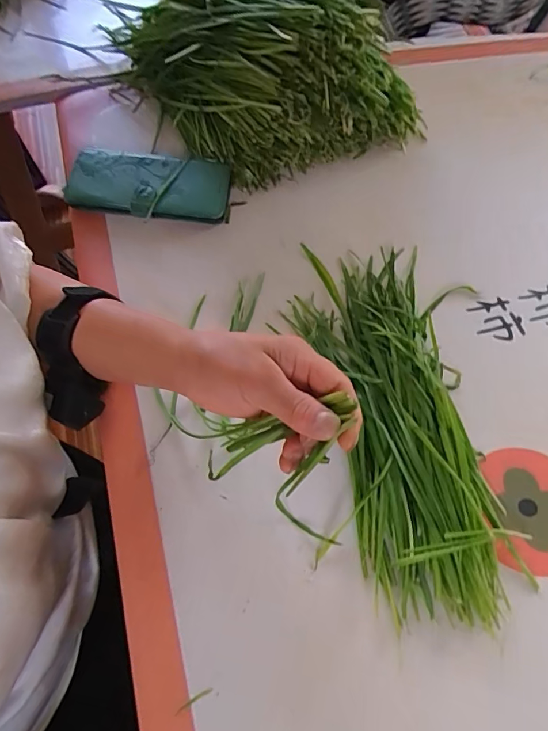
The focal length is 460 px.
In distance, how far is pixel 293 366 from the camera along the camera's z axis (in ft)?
0.933

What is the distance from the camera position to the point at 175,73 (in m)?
0.514

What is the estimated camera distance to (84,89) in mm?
549

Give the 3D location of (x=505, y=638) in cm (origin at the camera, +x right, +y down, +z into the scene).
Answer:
(15.8, 18.7, 31.5)

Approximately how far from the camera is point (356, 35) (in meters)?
0.424

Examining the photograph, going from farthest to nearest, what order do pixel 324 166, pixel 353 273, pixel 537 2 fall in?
1. pixel 537 2
2. pixel 324 166
3. pixel 353 273

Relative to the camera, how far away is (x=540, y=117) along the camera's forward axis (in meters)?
0.575

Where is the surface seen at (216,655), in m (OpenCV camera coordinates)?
(-0.038, 0.192, 0.306)

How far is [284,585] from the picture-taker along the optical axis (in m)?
0.327

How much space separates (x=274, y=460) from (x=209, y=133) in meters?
0.353

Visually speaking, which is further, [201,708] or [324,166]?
[324,166]

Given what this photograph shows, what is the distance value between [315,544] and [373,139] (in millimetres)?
441

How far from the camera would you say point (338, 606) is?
0.321 meters

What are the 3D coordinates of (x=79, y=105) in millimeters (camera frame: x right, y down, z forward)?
(-232, -309, 547)

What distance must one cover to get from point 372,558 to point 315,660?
7.7 cm

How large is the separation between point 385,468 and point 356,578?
81 millimetres

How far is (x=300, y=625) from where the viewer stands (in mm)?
314

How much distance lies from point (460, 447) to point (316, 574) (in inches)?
5.75

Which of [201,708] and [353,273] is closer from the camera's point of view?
[201,708]

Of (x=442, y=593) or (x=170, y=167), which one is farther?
(x=170, y=167)

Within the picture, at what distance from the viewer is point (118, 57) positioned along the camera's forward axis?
1.889 feet

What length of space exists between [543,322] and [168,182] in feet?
1.294

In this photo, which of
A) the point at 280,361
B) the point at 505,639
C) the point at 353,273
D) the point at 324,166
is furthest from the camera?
the point at 324,166
